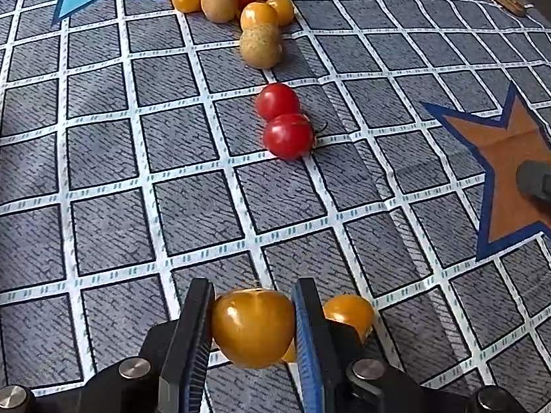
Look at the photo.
width of the red tomato near [287, 137] (inches): 0.9
spatial distance the orange tomato near [257, 14] to the red tomato near [287, 137] (inches): 3.7
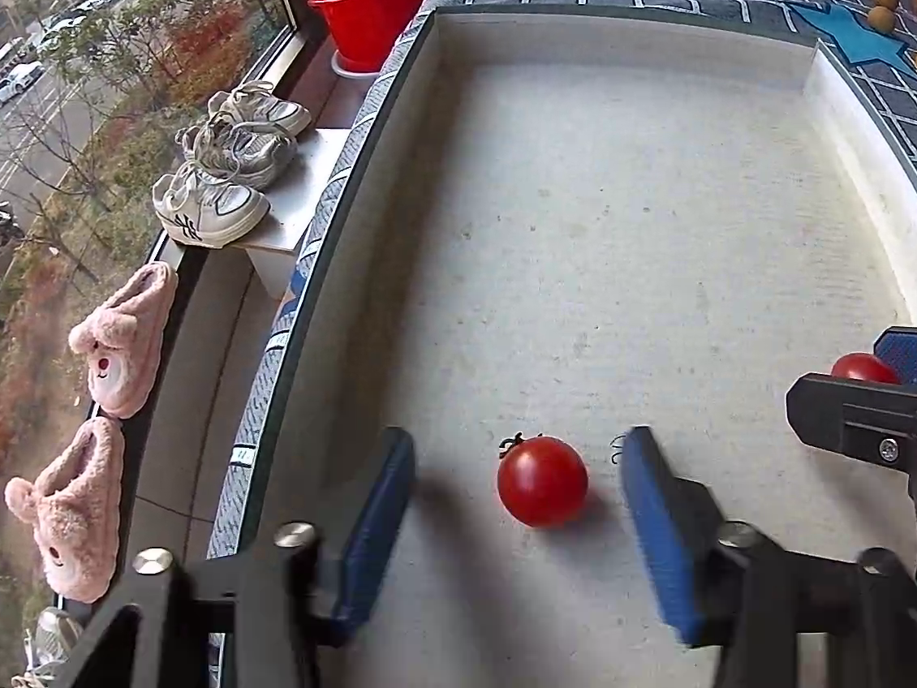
width of the red cherry tomato near [541, 470] (inches): 0.8
spatial distance the red bucket near [365, 13] to the red cherry tomato near [541, 470] (inches): 45.7
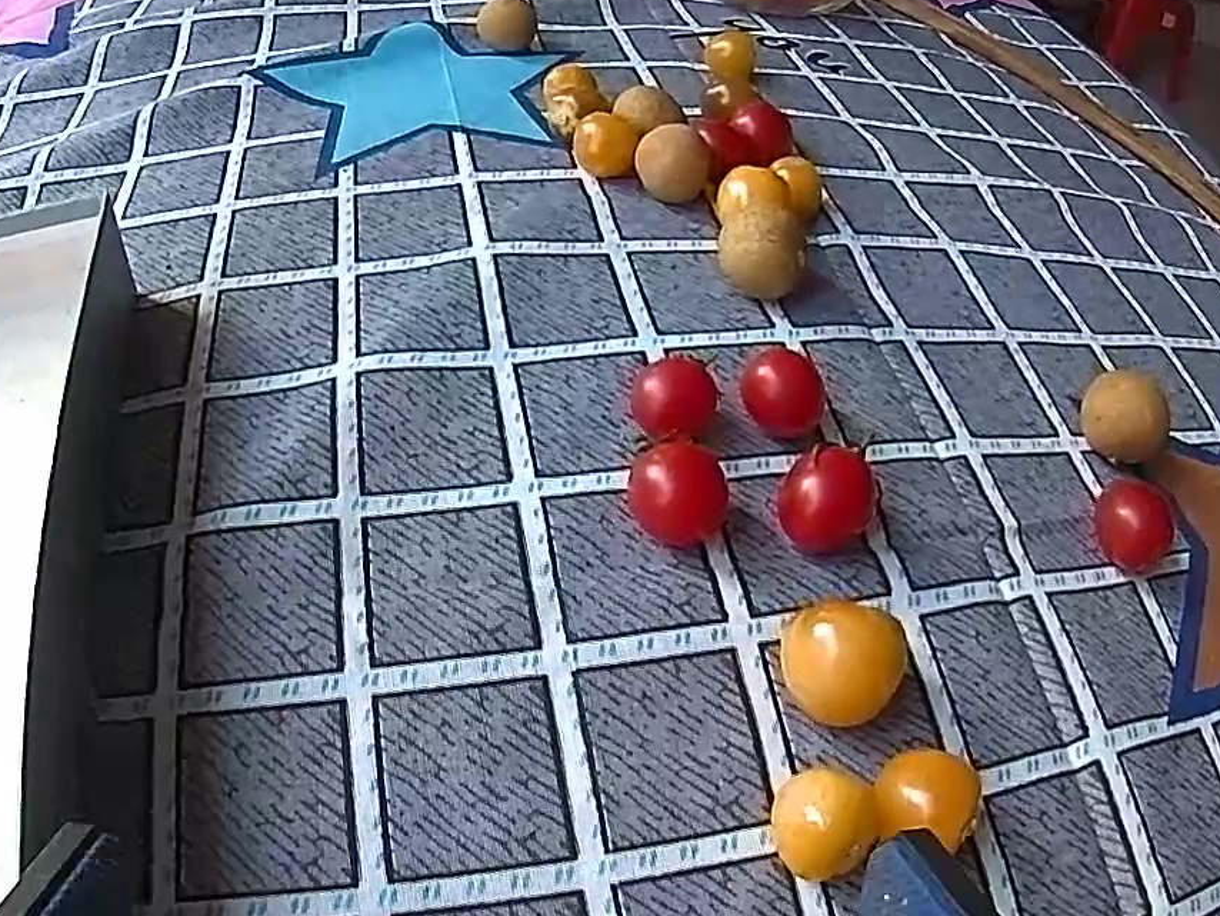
spatial distance the red cherry tomato near [679, 495] to the tan round fruit near [1123, 410] (inches): 5.3
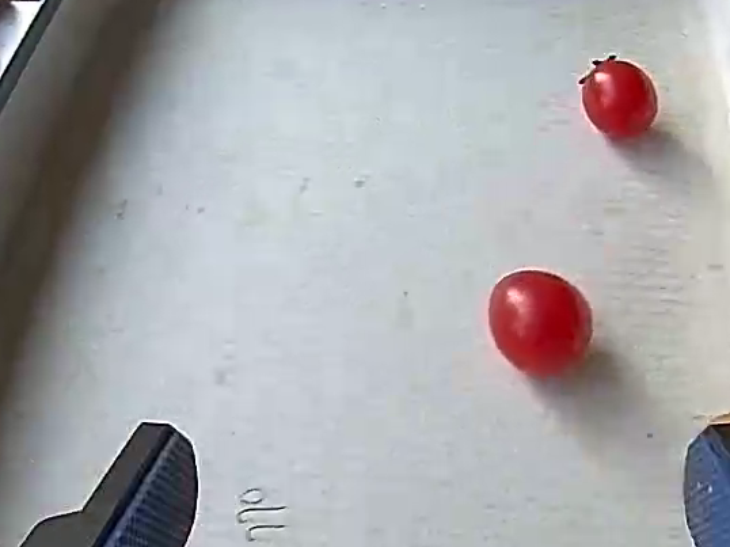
spatial distance the red cherry tomato near [539, 314] to the white tray near [253, 173] (inches): 3.6
